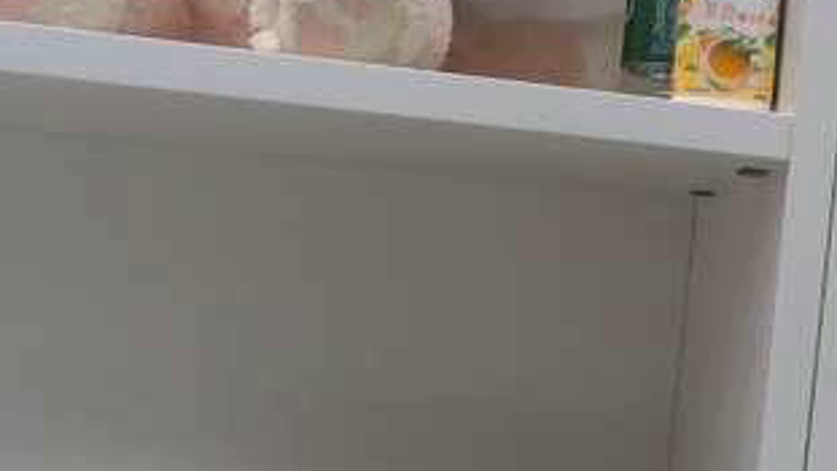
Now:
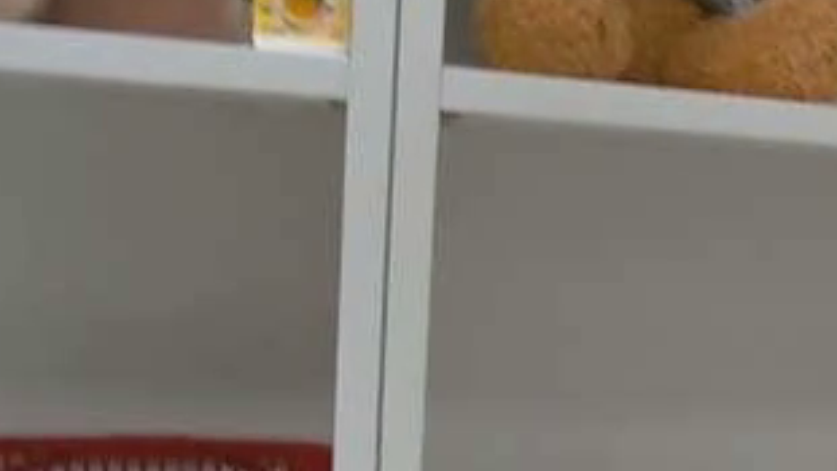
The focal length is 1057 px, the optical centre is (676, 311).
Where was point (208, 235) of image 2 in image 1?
[526, 317]
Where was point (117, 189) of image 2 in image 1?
[440, 267]
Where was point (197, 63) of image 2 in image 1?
[642, 117]
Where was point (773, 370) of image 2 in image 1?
out of view
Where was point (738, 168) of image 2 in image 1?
out of view
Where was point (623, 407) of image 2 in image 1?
out of view
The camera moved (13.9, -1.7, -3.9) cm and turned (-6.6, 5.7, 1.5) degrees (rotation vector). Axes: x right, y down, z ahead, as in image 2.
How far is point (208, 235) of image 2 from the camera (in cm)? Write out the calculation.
Match in image 1: (526, 317)
Lens distortion: small
Without the rotation = (526, 317) rotated by (6.6, -5.7, -1.5) degrees = (414, 199)
Parallax in x = 414 − 208 = 206 px
Pixels from centre = 414 − 676 = -262 px
Depth = (focal length × move right − pixels from centre × move ahead) / parallax = (1057 × 13.9 − (-262) × (-3.9)) / 206 = (14692.3 − 1021.8) / 206 = 13670.5 / 206 = 66.4 cm
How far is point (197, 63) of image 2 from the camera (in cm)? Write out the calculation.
Match in image 1: (642, 117)
Lens distortion: small
Without the rotation = (642, 117) rotated by (6.6, -5.7, -1.5) degrees = (527, -12)
Parallax in x = 527 − 197 = 330 px
Pixels from centre = 527 − 676 = -149 px
Depth = (focal length × move right − pixels from centre × move ahead) / parallax = (1057 × 13.9 − (-149) × (-3.9)) / 330 = (14692.3 − 581.1) / 330 = 14111.2 / 330 = 42.8 cm
